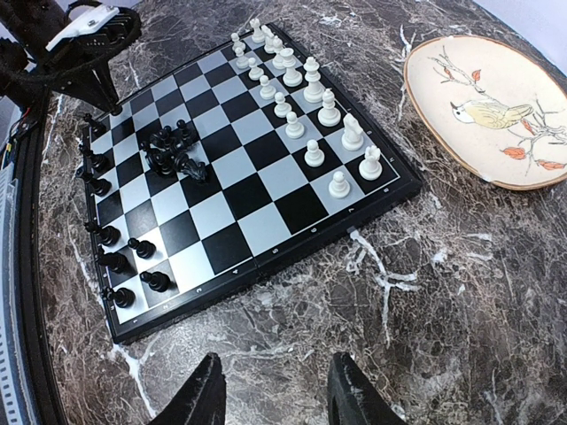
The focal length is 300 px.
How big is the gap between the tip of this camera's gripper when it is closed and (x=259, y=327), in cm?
12.7

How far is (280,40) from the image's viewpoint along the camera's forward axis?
306 mm

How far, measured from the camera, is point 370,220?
0.749 ft

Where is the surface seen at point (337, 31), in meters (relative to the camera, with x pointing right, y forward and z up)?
(0.077, 0.330, 0.228)

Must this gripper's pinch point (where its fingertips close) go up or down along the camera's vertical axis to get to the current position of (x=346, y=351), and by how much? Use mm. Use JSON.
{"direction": "down", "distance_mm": 46}

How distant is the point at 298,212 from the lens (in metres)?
0.228

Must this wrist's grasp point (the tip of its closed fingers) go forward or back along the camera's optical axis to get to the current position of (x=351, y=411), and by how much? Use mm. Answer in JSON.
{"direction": "back", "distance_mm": 25}

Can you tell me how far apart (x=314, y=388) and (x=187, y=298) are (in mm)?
115

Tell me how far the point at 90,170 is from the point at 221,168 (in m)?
0.166

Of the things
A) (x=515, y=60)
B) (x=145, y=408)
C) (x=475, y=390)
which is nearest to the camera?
(x=475, y=390)

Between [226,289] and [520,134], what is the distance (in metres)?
0.301

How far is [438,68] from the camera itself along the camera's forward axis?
10.31 inches

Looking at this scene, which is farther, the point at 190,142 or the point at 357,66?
the point at 357,66

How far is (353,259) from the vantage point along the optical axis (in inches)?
8.72

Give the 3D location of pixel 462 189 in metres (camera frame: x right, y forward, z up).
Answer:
(0.158, 0.223, 0.020)

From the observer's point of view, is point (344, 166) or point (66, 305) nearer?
point (344, 166)

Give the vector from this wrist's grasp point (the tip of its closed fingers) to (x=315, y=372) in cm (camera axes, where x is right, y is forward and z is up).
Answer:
(2.8, 10.1, -6.1)

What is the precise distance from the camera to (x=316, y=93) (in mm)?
258

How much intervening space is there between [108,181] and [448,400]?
0.358m

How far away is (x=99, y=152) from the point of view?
0.304m

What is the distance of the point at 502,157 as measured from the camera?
214 mm

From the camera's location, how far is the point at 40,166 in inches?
13.98

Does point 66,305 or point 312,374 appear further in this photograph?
point 66,305

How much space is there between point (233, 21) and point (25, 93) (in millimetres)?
406

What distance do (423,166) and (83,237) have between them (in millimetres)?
344

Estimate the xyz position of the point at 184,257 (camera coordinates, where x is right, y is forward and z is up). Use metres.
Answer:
(-0.072, 0.231, -0.035)

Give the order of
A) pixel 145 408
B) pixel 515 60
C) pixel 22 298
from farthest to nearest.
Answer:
pixel 22 298
pixel 515 60
pixel 145 408
